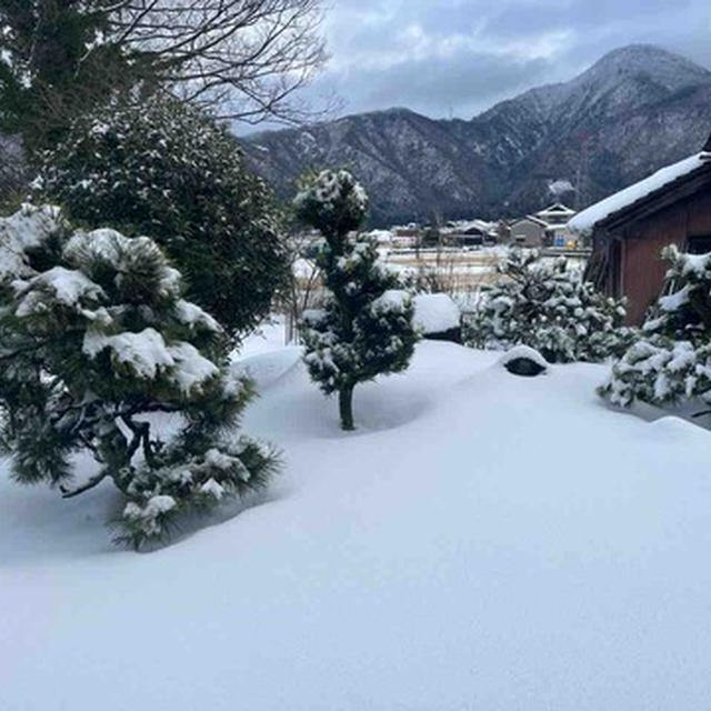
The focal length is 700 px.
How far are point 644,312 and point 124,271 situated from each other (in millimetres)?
8286

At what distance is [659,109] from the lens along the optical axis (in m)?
46.5

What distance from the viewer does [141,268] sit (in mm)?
3049

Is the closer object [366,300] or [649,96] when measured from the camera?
[366,300]

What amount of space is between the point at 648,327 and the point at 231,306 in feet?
10.2

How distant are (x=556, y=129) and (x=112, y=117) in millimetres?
60240

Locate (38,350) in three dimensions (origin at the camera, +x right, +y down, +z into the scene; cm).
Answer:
(-144, -2, 318)

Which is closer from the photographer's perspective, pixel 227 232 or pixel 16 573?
pixel 16 573

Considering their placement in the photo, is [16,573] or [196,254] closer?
[16,573]

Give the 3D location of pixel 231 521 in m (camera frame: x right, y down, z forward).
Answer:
(-0.53, 0.71, 3.00)

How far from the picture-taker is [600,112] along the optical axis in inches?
2202

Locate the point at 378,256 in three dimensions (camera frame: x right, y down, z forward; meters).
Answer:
(0.15, -0.64, 4.50)

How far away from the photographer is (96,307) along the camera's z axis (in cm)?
296

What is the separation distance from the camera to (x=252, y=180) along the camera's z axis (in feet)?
19.0

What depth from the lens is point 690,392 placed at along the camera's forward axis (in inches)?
166

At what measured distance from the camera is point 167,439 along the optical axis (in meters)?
3.53

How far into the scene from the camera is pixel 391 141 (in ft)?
129

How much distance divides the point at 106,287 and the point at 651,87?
6817cm

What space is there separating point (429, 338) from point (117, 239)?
4.16m

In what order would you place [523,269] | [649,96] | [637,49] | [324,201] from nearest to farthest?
[324,201] → [523,269] → [649,96] → [637,49]

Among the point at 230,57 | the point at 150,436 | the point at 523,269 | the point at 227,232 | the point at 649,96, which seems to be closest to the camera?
the point at 150,436

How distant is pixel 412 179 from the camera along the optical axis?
3269 centimetres

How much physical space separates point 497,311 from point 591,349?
138 centimetres
